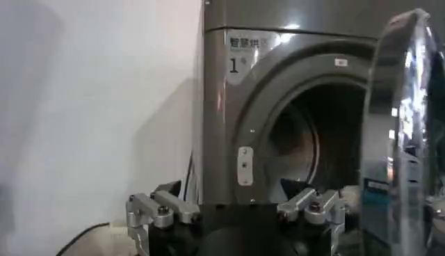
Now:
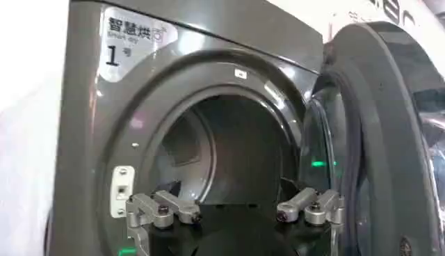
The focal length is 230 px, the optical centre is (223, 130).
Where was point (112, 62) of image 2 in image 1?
[234, 70]
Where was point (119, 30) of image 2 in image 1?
[237, 46]
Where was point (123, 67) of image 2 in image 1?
[241, 72]
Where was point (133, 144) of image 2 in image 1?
[251, 130]
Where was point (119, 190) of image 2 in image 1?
[242, 165]
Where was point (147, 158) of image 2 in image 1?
[262, 141]
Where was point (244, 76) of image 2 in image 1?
[344, 64]
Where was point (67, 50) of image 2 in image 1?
[204, 67]
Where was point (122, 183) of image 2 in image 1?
[244, 160]
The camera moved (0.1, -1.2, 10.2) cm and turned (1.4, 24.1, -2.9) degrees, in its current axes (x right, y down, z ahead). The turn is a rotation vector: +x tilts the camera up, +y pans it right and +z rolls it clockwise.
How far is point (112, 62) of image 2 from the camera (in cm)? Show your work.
Match in image 1: (234, 70)
Lens distortion: small
Without the rotation = (234, 70) rotated by (-1.4, -24.1, 2.9) degrees = (137, 70)
Disparity in x = 137 − 112 = 25 px
Pixels from centre = 137 − 223 = -86 px
Depth = (focal length × move right − pixels from centre × move ahead) / disparity = (230 × 0.1 − (-86) × 10.2) / 25 = (23 − (-877.2)) / 25 = 900.2 / 25 = 36.0 cm
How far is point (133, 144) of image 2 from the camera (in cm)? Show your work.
Match in image 1: (251, 130)
Lens distortion: small
Without the rotation = (251, 130) rotated by (-1.4, -24.1, 2.9) degrees = (152, 135)
Disparity in x = 152 − 133 = 19 px
Pixels from centre = 152 − 223 = -71 px
Depth = (focal length × move right − pixels from centre × move ahead) / disparity = (230 × 0.1 − (-71) × 10.2) / 19 = (23 − (-724.2)) / 19 = 747.2 / 19 = 39.3 cm
